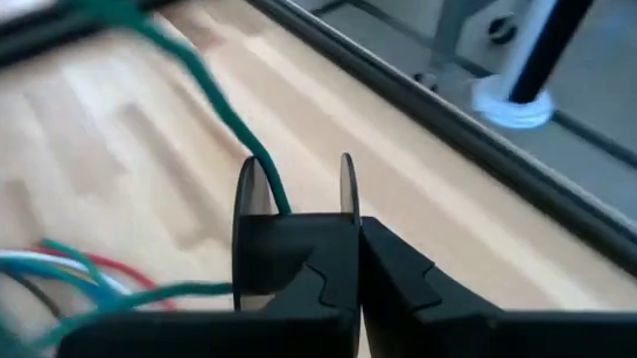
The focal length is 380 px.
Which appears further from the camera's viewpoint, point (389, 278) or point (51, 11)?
point (51, 11)

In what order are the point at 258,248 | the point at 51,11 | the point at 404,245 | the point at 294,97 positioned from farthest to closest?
the point at 51,11
the point at 294,97
the point at 258,248
the point at 404,245

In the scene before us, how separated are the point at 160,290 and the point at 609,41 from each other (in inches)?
87.53

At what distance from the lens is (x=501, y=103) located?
4.678 feet

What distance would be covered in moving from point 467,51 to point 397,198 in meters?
1.61

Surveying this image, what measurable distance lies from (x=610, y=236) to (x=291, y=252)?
0.27 m

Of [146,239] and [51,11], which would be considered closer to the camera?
[146,239]

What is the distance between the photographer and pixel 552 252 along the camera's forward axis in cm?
27.1

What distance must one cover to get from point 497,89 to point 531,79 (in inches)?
5.24

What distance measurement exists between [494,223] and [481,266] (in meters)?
0.04

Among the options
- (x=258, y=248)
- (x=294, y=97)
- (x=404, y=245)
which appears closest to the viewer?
(x=404, y=245)

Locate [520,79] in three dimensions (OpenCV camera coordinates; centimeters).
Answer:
(73.2, -35.8, 134.1)

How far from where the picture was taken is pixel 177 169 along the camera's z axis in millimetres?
325

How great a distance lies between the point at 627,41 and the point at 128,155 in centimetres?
224.3

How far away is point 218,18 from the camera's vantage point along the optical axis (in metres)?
0.46

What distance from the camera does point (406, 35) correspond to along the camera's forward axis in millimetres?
1752

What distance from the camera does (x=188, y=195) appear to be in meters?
0.31

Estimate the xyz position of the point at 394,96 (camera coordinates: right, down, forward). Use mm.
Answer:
(73, -80, 359)

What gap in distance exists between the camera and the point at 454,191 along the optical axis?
30.4cm

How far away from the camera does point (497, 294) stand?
255 millimetres

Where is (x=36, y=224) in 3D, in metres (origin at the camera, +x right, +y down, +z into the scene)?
(-0.222, 0.036, 0.296)

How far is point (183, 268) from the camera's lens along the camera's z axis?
27.2 cm

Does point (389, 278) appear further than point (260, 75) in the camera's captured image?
No
